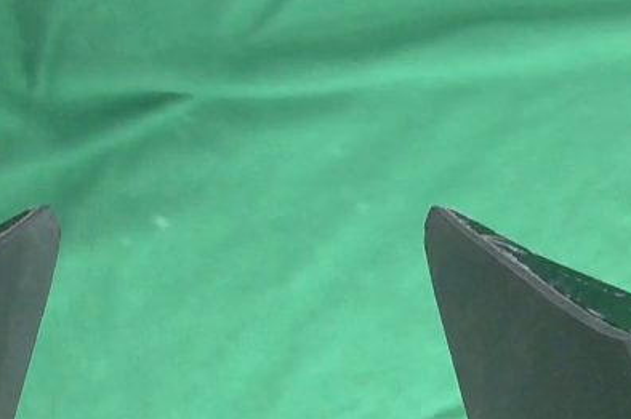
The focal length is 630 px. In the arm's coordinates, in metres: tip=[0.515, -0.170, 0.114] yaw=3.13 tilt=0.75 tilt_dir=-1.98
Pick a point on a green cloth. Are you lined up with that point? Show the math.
Green cloth: at (239, 10)
Spot straight below the gripper: (159, 148)
Offset right in the image ~ 0.031 m
Offset up in the image ~ 0.050 m
Image right, in the arm's axes = (cos(yaw), sin(yaw)) = (cos(3.13), sin(3.13)) = (-1.000, 0.012)
Image up, in the arm's axes = (-sin(yaw), cos(yaw)) = (-0.012, -1.000)
Move = offset right * image right + offset up * image up = 0.031 * (-1.000, 0.012) + 0.050 * (-0.012, -1.000) = (-0.032, -0.050) m
Target = tip + move = (0.515, -0.170) + (-0.032, -0.050) = (0.483, -0.220) m
Length of the move = sqrt((-0.032)**2 + (-0.050)**2) = 0.059 m
Lined up (within 0.02 m)? 0.059 >= 0.02, so no
